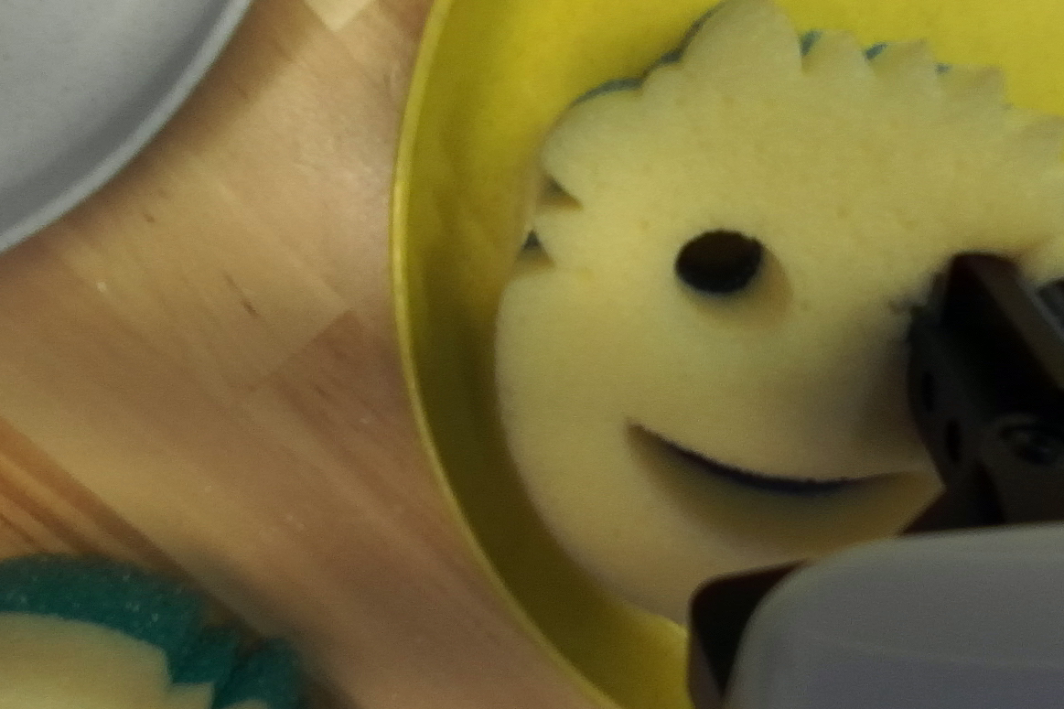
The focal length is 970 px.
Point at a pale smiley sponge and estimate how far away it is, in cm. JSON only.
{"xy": [778, 177], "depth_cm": 14.3}
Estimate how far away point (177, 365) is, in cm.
19.5
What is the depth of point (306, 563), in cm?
21.1
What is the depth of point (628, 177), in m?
0.14
